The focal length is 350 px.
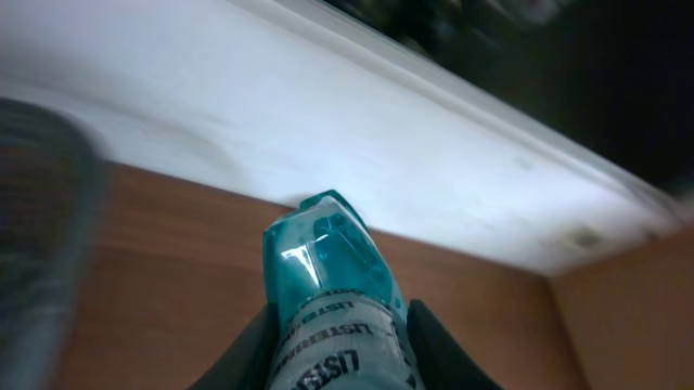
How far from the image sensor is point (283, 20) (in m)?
0.416

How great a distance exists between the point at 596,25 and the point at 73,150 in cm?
87.5

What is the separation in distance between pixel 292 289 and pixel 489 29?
699 mm

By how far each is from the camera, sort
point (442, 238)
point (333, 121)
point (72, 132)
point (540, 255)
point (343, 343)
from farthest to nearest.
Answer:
point (540, 255) > point (442, 238) > point (333, 121) > point (72, 132) > point (343, 343)

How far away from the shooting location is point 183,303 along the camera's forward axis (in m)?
0.544

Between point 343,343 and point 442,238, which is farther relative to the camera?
point 442,238

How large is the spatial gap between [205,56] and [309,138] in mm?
197

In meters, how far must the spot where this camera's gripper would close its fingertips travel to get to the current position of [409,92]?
0.464

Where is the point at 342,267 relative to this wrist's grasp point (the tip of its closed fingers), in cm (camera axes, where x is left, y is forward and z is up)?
(0.1, 0.1, 1.4)

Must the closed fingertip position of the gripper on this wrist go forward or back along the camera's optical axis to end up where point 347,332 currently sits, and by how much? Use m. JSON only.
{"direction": "back", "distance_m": 0.021}

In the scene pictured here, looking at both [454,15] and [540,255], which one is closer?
[454,15]

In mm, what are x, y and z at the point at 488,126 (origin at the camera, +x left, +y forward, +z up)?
(-231, 579, 115)

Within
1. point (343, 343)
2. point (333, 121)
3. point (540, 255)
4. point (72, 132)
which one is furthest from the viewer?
point (540, 255)

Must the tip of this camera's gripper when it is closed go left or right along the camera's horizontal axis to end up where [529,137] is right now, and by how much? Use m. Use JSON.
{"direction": "right", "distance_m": 0.315}

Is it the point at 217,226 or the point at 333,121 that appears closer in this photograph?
the point at 333,121

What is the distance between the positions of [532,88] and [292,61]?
0.534 meters

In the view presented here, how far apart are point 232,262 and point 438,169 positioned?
1.354ft

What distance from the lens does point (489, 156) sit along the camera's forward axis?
0.639 meters

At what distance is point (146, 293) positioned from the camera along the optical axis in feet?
1.722

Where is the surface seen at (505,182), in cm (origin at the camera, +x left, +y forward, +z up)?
(-31.8, 71.0, 2.7)

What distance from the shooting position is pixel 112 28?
0.414 meters

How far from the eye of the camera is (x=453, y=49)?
0.651 metres

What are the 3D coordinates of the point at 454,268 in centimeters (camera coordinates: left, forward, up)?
(-27.8, 91.8, -18.9)

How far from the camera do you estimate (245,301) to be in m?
0.595

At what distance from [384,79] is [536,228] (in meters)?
0.622

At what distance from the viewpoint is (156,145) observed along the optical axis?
578 mm

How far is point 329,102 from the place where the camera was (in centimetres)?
52.0
